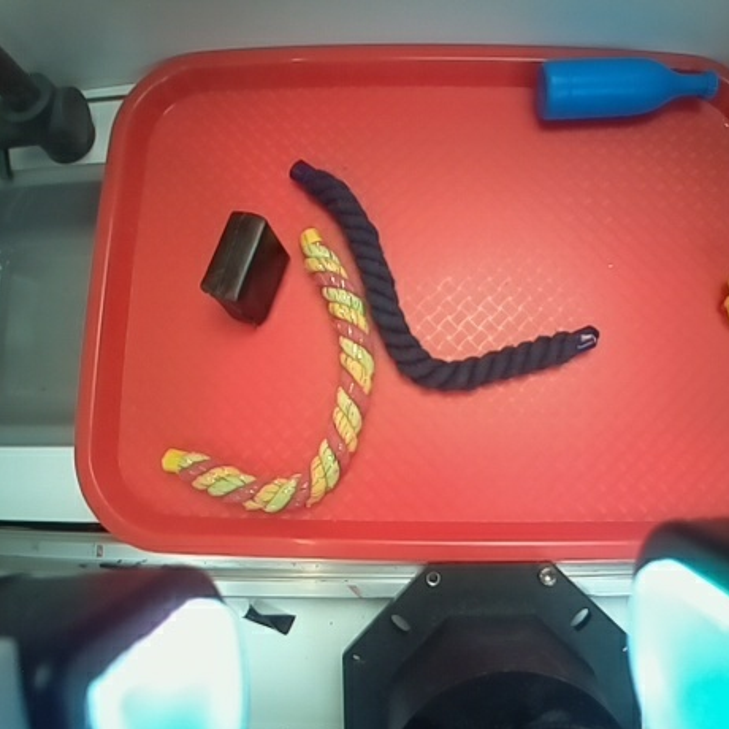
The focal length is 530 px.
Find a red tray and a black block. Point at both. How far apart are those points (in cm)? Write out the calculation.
Red tray: pixel (436, 523), depth ~ 28.7 cm
Black block: pixel (246, 267), depth ~ 26.5 cm
Offset in the image plane ~ 16.7 cm
Depth offset = 28.7 - 26.5 = 2.2 cm
Distance = sqrt(offset in the image plane**2 + depth offset**2) = sqrt(16.7**2 + 2.2**2) = 16.8 cm
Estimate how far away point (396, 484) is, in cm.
29.1
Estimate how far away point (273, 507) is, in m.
0.278
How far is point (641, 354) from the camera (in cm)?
30.7
